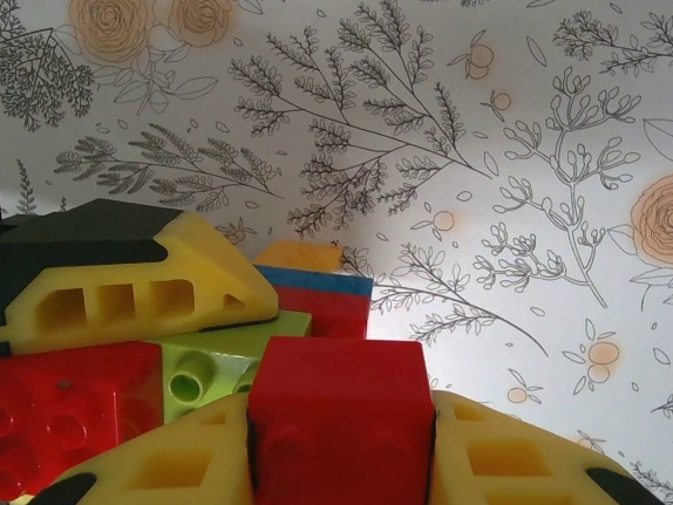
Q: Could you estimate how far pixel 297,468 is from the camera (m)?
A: roughly 0.080 m
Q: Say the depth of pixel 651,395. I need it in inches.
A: roughly 8.2 in
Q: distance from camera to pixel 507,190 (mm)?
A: roughly 196 mm
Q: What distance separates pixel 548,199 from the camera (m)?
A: roughly 0.195 m
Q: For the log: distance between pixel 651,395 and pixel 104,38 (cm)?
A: roughly 29.5 cm
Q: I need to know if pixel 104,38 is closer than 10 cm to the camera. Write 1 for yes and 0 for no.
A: 0
